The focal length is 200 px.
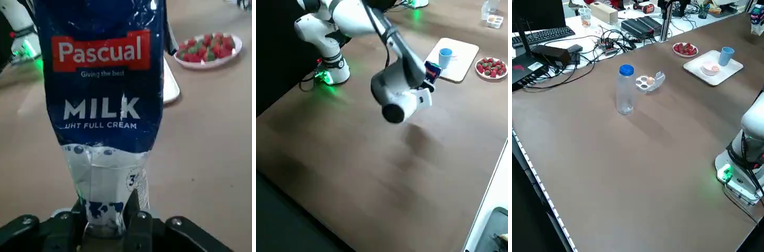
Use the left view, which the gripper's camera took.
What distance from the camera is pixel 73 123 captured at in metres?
0.098

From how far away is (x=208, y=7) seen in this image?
89.4 centimetres

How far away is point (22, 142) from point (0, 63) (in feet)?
2.508

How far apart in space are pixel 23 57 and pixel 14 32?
4.81 inches

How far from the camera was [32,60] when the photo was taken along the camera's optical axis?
41.79 inches

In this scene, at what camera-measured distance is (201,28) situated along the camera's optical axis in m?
0.755

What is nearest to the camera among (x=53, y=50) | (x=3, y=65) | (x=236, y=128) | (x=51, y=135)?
(x=53, y=50)

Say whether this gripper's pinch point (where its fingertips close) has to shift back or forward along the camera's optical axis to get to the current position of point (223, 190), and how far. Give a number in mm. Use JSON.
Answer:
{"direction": "forward", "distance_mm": 152}

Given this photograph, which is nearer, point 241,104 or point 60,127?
point 60,127

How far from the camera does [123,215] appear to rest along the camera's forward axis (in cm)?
11.3

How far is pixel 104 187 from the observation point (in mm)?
102

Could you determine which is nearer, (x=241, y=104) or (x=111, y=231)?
(x=111, y=231)

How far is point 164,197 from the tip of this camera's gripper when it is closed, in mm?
194

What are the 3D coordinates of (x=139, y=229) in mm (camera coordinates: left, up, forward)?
(-6, -48, 93)

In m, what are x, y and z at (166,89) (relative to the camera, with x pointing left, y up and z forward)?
(-0.102, 0.093, 0.518)

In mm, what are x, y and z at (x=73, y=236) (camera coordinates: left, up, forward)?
(26, -56, 101)

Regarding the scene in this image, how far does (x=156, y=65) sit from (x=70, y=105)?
45mm

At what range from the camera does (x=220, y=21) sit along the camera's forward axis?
0.749 metres

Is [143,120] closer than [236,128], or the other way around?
[143,120]

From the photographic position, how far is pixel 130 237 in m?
0.083

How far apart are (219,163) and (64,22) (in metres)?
0.330

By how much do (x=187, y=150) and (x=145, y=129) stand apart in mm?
300

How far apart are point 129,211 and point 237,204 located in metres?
0.239

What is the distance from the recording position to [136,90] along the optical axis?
9.7cm

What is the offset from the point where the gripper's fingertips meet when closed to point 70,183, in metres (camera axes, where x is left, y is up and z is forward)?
(0.097, -0.058, 0.245)

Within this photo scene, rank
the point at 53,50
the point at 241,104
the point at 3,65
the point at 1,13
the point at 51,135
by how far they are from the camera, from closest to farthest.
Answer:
the point at 53,50 < the point at 241,104 < the point at 51,135 < the point at 1,13 < the point at 3,65

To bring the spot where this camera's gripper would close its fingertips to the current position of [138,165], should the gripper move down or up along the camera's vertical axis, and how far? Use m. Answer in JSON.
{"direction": "up", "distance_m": 0.035}
